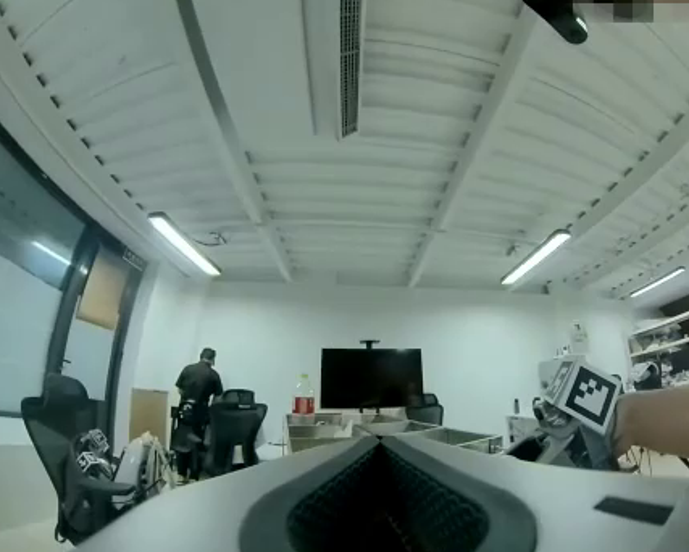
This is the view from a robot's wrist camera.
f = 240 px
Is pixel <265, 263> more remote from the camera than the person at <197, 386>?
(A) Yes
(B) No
(A)

